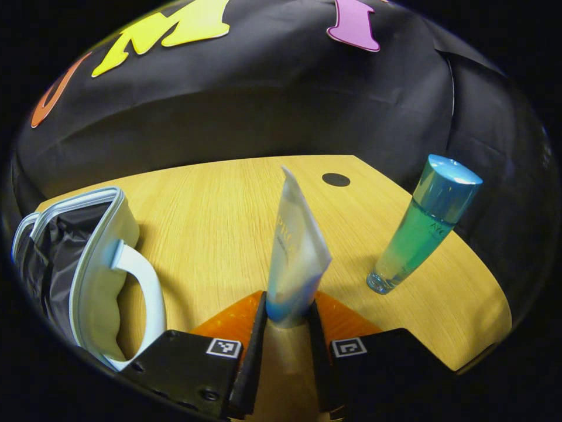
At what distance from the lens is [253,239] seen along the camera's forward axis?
20.7 centimetres

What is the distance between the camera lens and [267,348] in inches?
4.11

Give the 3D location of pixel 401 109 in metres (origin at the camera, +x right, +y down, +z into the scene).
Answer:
(0.303, -0.300, 0.335)

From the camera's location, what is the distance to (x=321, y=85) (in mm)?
302

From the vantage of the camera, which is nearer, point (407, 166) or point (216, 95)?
point (216, 95)

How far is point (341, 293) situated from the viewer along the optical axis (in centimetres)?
15.1

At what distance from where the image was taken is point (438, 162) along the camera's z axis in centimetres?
7.3

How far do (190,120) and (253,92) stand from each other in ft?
0.449

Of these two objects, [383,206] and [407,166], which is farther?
[407,166]

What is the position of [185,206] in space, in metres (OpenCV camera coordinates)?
(-0.142, -0.008, 0.250)

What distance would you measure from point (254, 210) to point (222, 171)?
15.0 centimetres

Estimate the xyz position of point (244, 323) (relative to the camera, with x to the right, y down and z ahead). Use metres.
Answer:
(-0.022, 0.074, 0.088)

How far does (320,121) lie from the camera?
1.189ft

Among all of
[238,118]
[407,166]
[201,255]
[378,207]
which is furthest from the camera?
[407,166]

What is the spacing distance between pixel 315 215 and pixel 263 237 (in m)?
0.079

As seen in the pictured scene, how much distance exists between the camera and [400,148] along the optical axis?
1.355ft

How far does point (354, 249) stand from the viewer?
0.197 metres

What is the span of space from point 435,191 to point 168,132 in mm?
420

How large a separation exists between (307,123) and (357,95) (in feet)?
0.488

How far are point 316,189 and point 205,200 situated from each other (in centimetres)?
17.7

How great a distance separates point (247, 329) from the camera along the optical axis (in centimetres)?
8.2

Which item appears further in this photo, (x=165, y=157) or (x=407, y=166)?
(x=407, y=166)

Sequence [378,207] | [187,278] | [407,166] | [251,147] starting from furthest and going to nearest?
[407,166]
[251,147]
[378,207]
[187,278]
